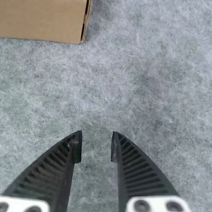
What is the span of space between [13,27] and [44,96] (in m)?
0.053

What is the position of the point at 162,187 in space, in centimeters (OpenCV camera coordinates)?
(2.3, 3.3, 8.1)

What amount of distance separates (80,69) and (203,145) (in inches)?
4.59

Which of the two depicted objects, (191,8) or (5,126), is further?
(191,8)

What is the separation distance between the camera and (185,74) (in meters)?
0.175

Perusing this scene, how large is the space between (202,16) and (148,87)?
0.095m

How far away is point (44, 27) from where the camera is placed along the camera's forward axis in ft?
0.472

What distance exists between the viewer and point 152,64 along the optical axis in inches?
6.75

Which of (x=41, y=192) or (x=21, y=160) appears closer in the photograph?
(x=41, y=192)

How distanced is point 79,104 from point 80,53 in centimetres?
4.3

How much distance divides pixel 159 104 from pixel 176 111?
0.016 m

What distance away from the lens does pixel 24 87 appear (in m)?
0.150

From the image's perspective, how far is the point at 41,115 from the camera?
148 millimetres

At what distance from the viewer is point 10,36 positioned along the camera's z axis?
0.153 metres

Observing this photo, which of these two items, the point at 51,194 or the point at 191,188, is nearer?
the point at 51,194

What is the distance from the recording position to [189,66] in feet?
0.583

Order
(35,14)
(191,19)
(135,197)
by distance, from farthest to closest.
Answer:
1. (191,19)
2. (35,14)
3. (135,197)

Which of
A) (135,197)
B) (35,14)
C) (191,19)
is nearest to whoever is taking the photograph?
(135,197)

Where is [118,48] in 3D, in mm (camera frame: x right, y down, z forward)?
(11, -49, 170)

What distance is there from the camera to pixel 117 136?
0.390 feet

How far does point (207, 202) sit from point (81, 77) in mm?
138

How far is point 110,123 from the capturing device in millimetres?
154

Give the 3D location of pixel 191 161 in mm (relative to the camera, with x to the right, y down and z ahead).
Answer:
(68, 44, 160)
